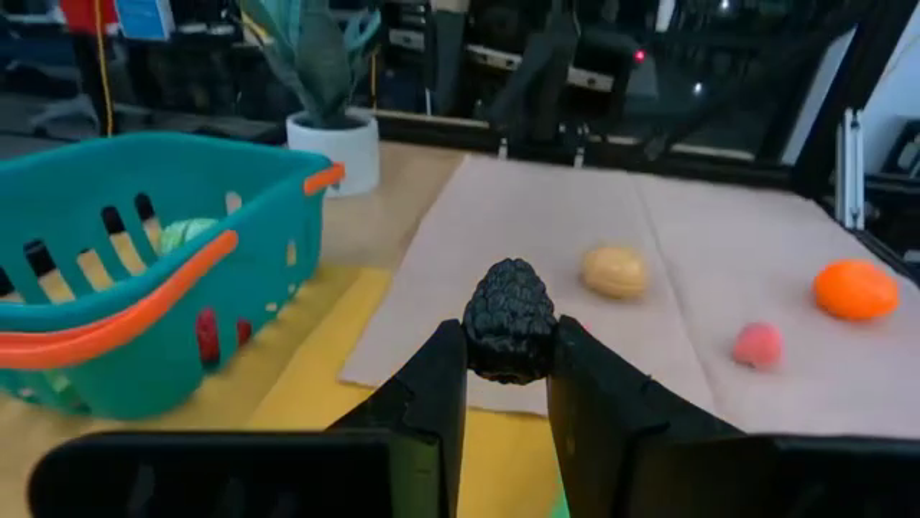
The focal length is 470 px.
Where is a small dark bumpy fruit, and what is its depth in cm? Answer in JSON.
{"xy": [511, 320], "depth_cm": 10.0}
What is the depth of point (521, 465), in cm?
23.5
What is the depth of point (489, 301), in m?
0.104
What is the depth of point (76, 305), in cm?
17.7
